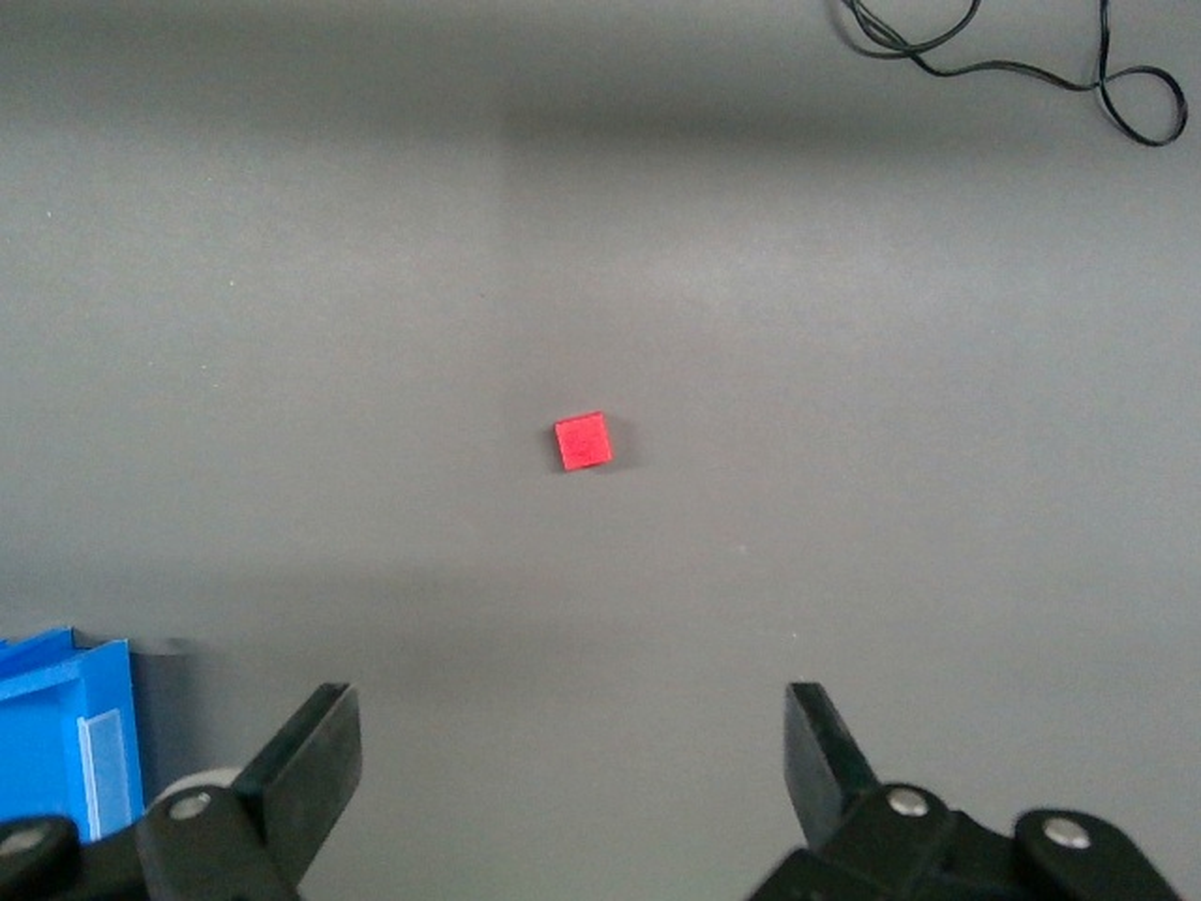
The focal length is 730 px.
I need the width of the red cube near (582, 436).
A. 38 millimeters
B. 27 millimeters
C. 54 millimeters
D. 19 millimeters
A
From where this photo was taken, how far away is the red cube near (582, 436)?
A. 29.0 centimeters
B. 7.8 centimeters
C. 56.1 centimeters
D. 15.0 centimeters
C
